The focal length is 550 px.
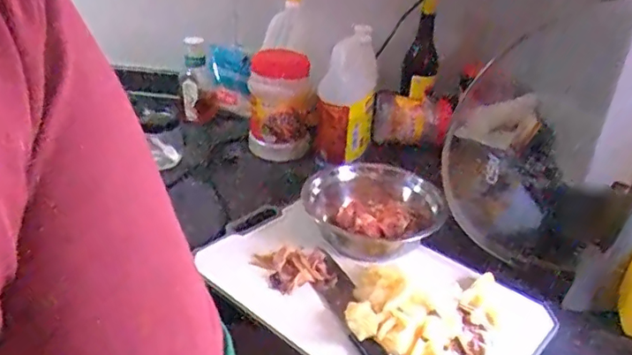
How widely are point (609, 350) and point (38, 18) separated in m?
0.633

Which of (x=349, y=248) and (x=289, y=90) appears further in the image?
(x=289, y=90)

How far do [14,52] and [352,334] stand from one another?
47.4 centimetres

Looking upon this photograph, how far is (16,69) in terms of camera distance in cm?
16.2

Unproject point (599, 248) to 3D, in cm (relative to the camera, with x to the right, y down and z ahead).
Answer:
(32.3, 8.1, 62.8)

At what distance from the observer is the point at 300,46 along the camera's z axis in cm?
91.4

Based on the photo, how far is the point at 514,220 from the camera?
2.209 ft

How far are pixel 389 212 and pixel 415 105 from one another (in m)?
0.274

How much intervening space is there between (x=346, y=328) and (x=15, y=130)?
1.543 feet

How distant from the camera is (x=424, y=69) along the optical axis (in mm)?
920

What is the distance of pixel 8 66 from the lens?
16.1 centimetres

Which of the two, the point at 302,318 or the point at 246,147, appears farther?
the point at 246,147

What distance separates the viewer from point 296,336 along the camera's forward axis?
1.949 ft

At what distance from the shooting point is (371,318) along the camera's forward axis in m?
0.575

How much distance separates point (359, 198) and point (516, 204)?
0.661 feet

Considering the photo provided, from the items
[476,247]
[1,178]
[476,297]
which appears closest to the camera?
[1,178]

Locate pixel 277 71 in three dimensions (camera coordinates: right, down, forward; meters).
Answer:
(-0.065, -0.181, 0.936)

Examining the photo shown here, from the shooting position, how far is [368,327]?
22.23 inches

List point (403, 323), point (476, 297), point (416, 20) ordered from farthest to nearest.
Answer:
1. point (416, 20)
2. point (476, 297)
3. point (403, 323)

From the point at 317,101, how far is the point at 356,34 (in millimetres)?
130

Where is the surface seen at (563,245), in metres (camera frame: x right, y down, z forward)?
(0.289, 0.079, 0.645)

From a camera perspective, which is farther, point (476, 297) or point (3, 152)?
point (476, 297)

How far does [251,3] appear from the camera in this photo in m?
0.994
